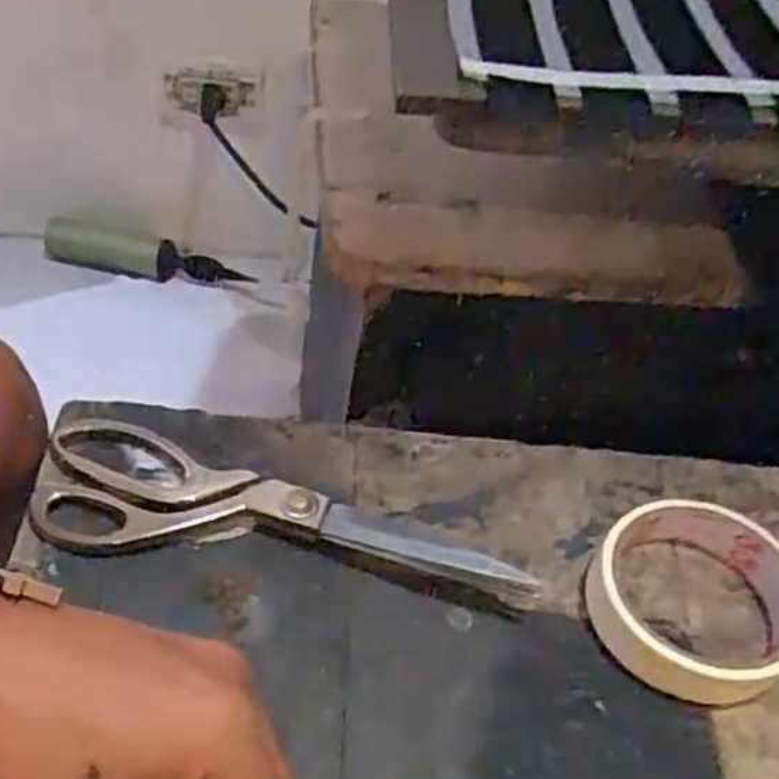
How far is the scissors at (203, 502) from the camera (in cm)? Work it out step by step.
Edge pixels: (31, 524), (540, 582)
Real span parallel to the image plane ≈ 23.9 cm
Span in the image = √((540 − 31)² + (582 − 524)²) = 512 px
Focal length ≈ 870 px
Depth = focal length × real span / span in the image = 870 × 23.9 / 512 = 40.6 cm
